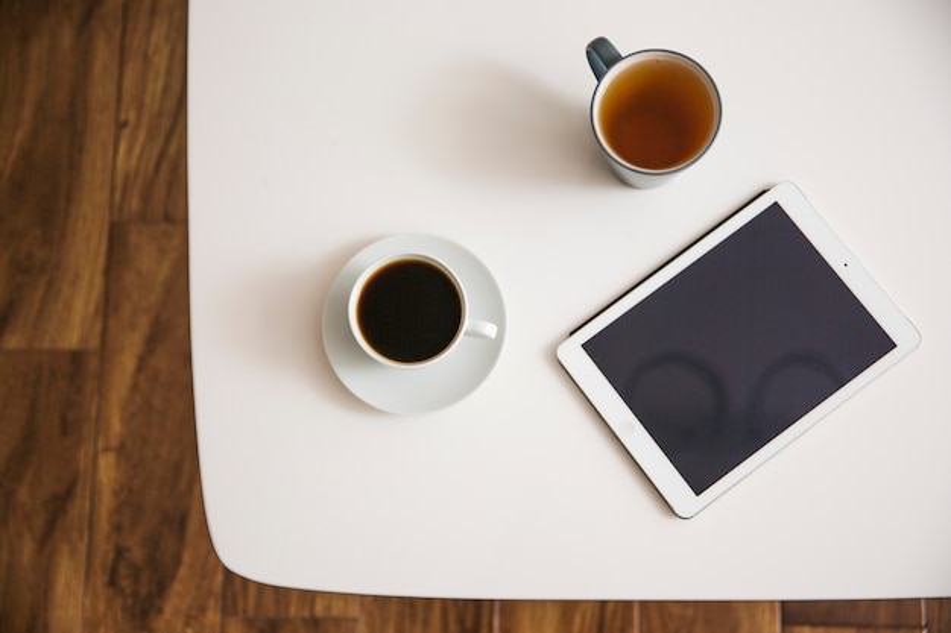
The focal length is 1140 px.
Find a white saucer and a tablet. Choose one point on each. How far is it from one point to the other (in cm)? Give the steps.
White saucer: pixel (427, 377), depth: about 89.3 cm
Tablet: pixel (734, 348), depth: about 90.6 cm
Offset across the image: about 24.4 cm
Depth offset = 90.6 - 89.3 = 1.3 cm
Total distance = sqrt(offset across the image^2 + depth offset^2) = sqrt(24.4^2 + 1.3^2) = 24.4 cm
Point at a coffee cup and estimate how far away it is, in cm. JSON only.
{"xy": [650, 111], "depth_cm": 89.2}
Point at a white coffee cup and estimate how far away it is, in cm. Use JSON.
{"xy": [412, 311], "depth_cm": 87.0}
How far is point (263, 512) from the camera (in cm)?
88.8
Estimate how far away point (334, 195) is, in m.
0.912
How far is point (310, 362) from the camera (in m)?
0.901
